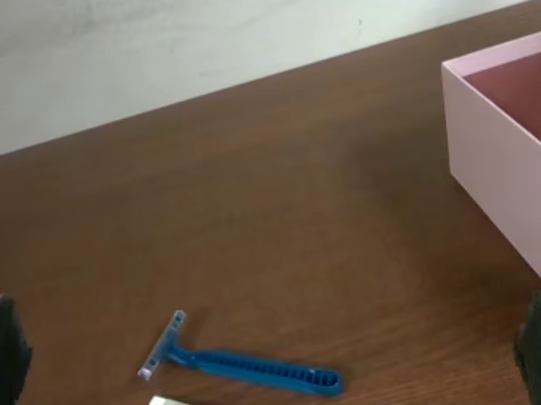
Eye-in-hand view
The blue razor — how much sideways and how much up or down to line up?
2.1 centimeters to the right, then 15.7 centimeters down.
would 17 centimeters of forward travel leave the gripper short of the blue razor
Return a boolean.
False
